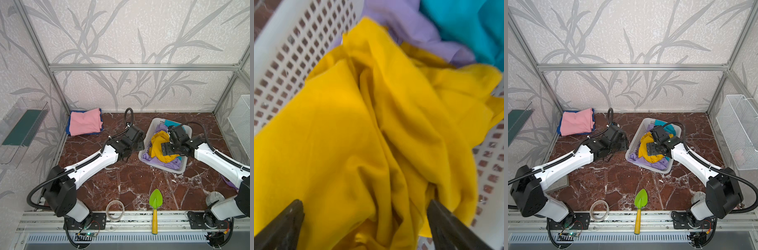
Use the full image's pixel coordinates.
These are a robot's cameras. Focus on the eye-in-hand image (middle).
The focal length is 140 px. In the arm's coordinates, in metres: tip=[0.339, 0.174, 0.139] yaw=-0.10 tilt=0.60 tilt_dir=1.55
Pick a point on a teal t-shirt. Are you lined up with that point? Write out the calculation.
Teal t-shirt: at (483, 28)
Spot straight below the gripper: (362, 206)
Gap right in the picture ≈ 0.116 m
Gap up in the picture ≈ 0.142 m
Picture right, in the arm's axes = (cos(yaw), sin(yaw)) = (cos(-0.10), sin(-0.10)) = (0.995, -0.100)
Picture up, in the arm's axes = (-sin(yaw), cos(yaw)) = (0.100, 0.995)
Move = gap right × picture right + gap up × picture up = 0.116 × (0.995, -0.100) + 0.142 × (0.100, 0.995) = (0.130, 0.130) m
Goal = tip + move = (0.339, 0.174) + (0.130, 0.130) = (0.469, 0.304) m
Length of the move = √(0.130² + 0.130²) = 0.184 m
Lined up (within 0.02 m)? 0.184 ≥ 0.02, so no
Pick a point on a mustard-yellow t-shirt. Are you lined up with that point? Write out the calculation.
Mustard-yellow t-shirt: at (341, 130)
Spot straight below the gripper: (362, 206)
Gap right in the picture ≈ -0.017 m
Gap up in the picture ≈ 0.050 m
Picture right, in the arm's axes = (cos(yaw), sin(yaw)) = (cos(-0.10), sin(-0.10)) = (0.995, -0.100)
Picture up, in the arm's axes = (-sin(yaw), cos(yaw)) = (0.100, 0.995)
Move = gap right × picture right + gap up × picture up = -0.017 × (0.995, -0.100) + 0.050 × (0.100, 0.995) = (-0.012, 0.051) m
Goal = tip + move = (0.339, 0.174) + (-0.012, 0.051) = (0.327, 0.225) m
Length of the move = √((-0.012)² + 0.051²) = 0.052 m
Lined up (within 0.02 m)? 0.052 ≥ 0.02, so no
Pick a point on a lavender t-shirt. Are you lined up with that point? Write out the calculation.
Lavender t-shirt: at (406, 21)
Spot straight below the gripper: (362, 206)
Gap right in the picture ≈ 0.046 m
Gap up in the picture ≈ 0.159 m
Picture right, in the arm's axes = (cos(yaw), sin(yaw)) = (cos(-0.10), sin(-0.10)) = (0.995, -0.100)
Picture up, in the arm's axes = (-sin(yaw), cos(yaw)) = (0.100, 0.995)
Move = gap right × picture right + gap up × picture up = 0.046 × (0.995, -0.100) + 0.159 × (0.100, 0.995) = (0.062, 0.154) m
Goal = tip + move = (0.339, 0.174) + (0.062, 0.154) = (0.401, 0.328) m
Length of the move = √(0.062² + 0.154²) = 0.166 m
Lined up (within 0.02 m)? 0.166 ≥ 0.02, so no
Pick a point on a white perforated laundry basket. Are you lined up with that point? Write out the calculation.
White perforated laundry basket: at (290, 71)
Spot straight below the gripper: (362, 206)
Gap right in the picture ≈ -0.086 m
Gap up in the picture ≈ 0.119 m
Picture right, in the arm's axes = (cos(yaw), sin(yaw)) = (cos(-0.10), sin(-0.10)) = (0.995, -0.100)
Picture up, in the arm's axes = (-sin(yaw), cos(yaw)) = (0.100, 0.995)
Move = gap right × picture right + gap up × picture up = -0.086 × (0.995, -0.100) + 0.119 × (0.100, 0.995) = (-0.074, 0.127) m
Goal = tip + move = (0.339, 0.174) + (-0.074, 0.127) = (0.265, 0.301) m
Length of the move = √((-0.074)² + 0.127²) = 0.147 m
Lined up (within 0.02 m)? 0.147 ≥ 0.02, so no
